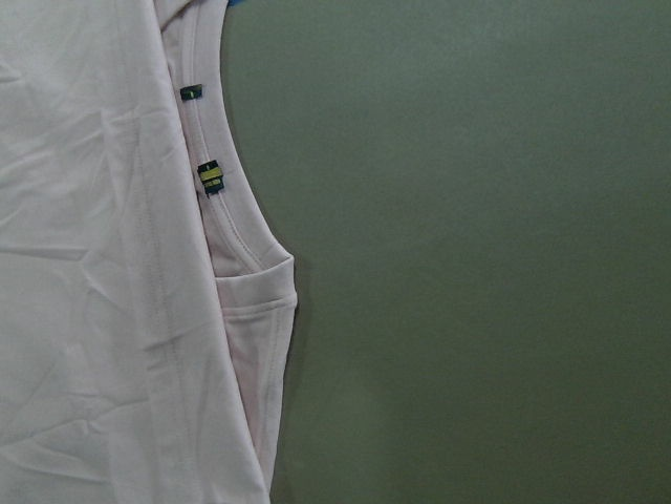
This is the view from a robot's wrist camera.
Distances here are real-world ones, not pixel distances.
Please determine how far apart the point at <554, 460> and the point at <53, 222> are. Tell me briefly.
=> roughly 0.301 meters
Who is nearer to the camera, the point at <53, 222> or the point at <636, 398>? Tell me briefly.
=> the point at <636, 398>
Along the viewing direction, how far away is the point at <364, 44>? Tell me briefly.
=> Roughly 0.256 meters from the viewpoint.
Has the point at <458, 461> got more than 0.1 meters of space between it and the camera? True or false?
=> True
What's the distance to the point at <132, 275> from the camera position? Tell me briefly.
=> Roughly 0.275 meters from the viewpoint.
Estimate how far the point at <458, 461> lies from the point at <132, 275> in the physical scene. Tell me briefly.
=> They're about 0.200 meters apart.
